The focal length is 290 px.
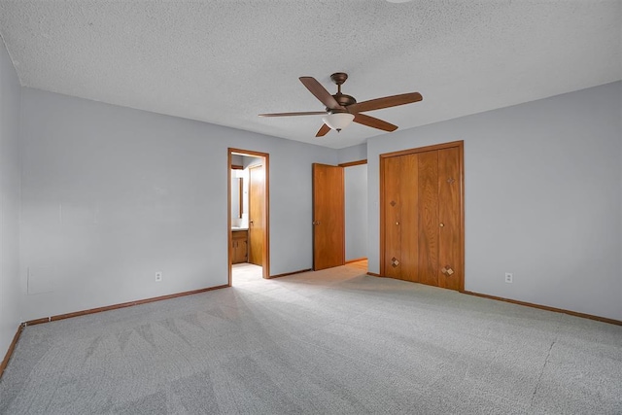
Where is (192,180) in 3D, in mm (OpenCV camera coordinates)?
(-1657, -382, 4137)

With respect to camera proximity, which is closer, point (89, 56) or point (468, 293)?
point (89, 56)

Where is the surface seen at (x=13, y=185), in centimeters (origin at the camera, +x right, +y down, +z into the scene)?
(-265, -20, 262)

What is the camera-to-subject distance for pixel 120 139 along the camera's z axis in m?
3.55

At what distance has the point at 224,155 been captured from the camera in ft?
14.6

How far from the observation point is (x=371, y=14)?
6.24 ft

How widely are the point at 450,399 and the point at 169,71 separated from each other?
3.36m

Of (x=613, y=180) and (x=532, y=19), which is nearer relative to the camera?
(x=532, y=19)

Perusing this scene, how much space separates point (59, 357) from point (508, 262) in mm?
4694

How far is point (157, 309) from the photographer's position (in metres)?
3.44

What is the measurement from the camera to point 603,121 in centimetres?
303

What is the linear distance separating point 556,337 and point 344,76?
3.05 metres

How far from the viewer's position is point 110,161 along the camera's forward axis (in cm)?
348

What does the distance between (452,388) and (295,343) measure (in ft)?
4.03

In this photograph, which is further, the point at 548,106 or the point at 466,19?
the point at 548,106

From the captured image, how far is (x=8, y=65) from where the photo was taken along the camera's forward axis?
2383 mm

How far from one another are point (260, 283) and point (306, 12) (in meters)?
3.79

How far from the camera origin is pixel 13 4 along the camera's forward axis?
182 centimetres

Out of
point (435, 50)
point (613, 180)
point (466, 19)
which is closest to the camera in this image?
point (466, 19)

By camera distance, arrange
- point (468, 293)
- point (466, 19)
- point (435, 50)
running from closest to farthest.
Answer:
point (466, 19) < point (435, 50) < point (468, 293)

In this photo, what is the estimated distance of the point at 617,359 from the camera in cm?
229

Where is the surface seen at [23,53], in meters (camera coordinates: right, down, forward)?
(-2.32, -1.24, 2.38)

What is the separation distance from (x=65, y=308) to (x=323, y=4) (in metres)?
3.84
